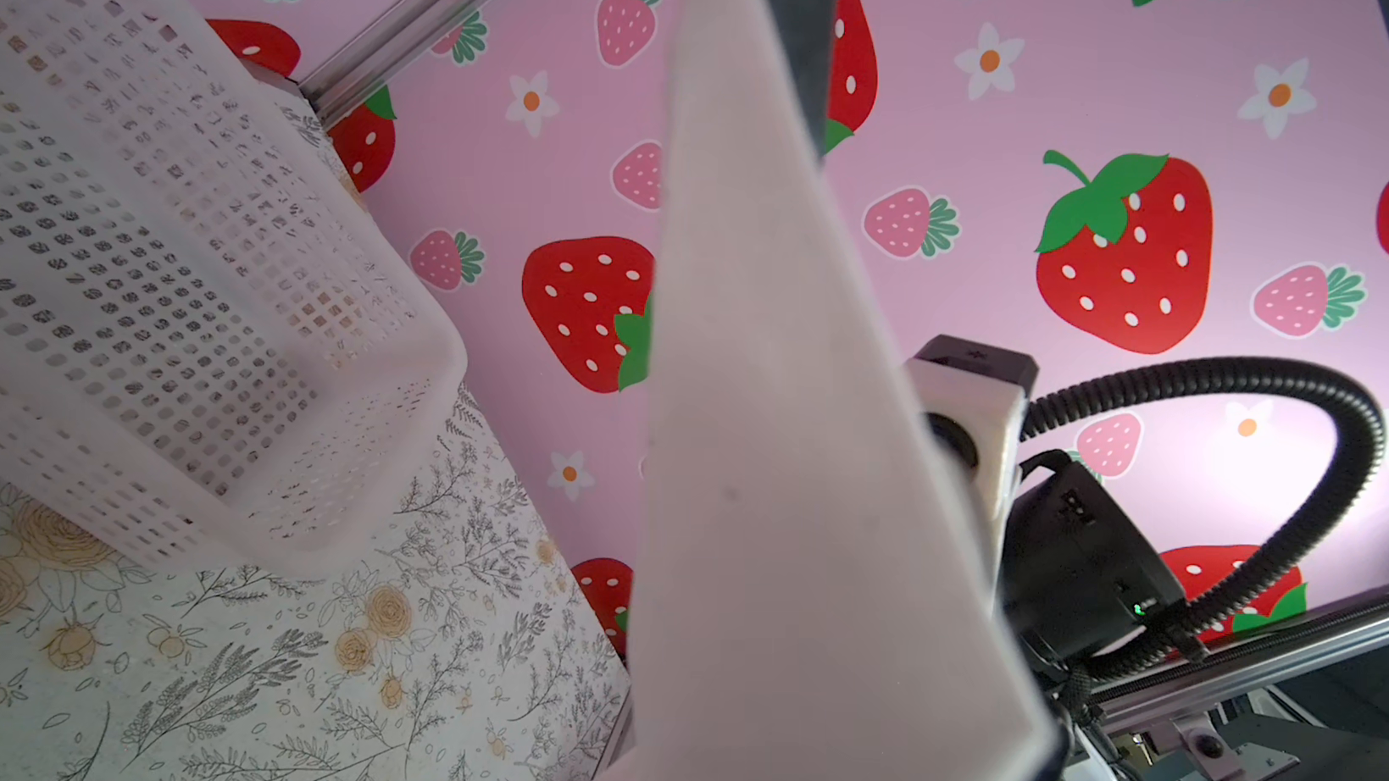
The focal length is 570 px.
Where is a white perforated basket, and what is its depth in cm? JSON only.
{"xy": [199, 359], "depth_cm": 37.9}
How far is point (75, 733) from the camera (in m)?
0.26
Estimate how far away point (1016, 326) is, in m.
0.60
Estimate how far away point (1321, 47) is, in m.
0.51
